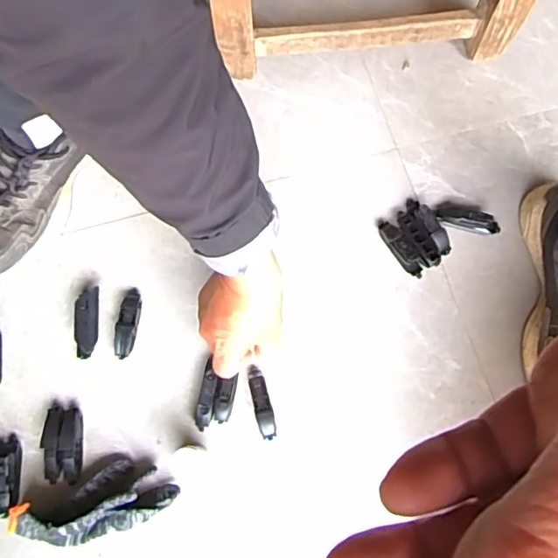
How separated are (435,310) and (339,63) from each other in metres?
0.367

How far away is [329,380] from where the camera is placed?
2.074 feet

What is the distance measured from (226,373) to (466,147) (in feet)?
1.443

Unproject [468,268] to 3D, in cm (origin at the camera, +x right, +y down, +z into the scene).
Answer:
(23.7, -1.4, 67.3)

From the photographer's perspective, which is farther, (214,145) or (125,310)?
(125,310)

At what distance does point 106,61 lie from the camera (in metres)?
0.281

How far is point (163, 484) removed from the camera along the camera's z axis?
576 millimetres

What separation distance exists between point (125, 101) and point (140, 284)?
1.219 ft

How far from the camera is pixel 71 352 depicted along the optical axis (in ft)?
2.071

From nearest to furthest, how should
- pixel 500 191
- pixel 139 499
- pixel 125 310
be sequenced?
pixel 139 499
pixel 125 310
pixel 500 191

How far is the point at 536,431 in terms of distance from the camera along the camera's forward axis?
0.138 metres

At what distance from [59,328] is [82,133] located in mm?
379

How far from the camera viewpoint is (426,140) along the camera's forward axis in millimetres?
716

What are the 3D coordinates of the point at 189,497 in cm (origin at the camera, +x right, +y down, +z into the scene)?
(-9.5, 23.1, 56.8)

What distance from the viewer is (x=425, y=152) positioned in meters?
0.711

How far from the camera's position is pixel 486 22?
2.258ft

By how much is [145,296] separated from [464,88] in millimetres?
515

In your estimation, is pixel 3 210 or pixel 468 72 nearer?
pixel 3 210

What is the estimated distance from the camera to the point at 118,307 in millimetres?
646

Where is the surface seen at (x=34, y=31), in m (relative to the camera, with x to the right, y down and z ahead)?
(-0.117, -0.118, 0.257)

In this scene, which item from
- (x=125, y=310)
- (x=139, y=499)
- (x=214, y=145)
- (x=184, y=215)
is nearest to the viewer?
(x=214, y=145)

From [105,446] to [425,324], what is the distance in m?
0.397

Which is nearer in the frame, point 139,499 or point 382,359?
point 139,499
